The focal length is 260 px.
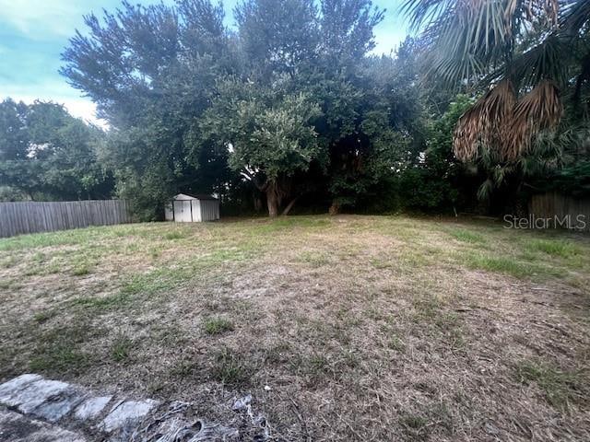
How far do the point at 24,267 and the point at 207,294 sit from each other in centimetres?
325

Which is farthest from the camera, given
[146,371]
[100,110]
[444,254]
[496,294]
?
[100,110]

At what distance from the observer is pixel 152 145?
26.1 ft

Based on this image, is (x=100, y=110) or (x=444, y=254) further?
(x=100, y=110)

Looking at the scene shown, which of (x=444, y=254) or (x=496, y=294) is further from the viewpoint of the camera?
(x=444, y=254)

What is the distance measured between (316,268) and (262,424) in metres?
2.30

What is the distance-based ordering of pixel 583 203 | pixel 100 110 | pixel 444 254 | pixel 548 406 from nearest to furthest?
1. pixel 548 406
2. pixel 444 254
3. pixel 583 203
4. pixel 100 110

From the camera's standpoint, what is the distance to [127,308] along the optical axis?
2.33 meters

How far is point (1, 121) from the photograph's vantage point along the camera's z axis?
1569 cm

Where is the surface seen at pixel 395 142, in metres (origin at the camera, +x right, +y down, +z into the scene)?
(3.11, -2.43, 7.86)

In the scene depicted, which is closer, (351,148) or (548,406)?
(548,406)

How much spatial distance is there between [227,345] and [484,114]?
3548mm

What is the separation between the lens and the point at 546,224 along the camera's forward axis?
24.1 feet

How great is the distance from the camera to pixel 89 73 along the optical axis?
7.61 metres

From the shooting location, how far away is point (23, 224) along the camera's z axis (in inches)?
320

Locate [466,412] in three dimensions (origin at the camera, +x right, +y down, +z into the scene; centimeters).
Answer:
(79, 89, 118)

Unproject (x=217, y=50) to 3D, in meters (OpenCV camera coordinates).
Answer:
(-2.31, -5.06, 7.56)

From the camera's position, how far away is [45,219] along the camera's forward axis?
28.3 feet

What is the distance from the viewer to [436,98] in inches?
367

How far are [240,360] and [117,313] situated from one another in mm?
1389

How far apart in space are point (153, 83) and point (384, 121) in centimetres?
714

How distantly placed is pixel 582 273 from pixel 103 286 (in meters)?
5.63

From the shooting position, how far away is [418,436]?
1080mm
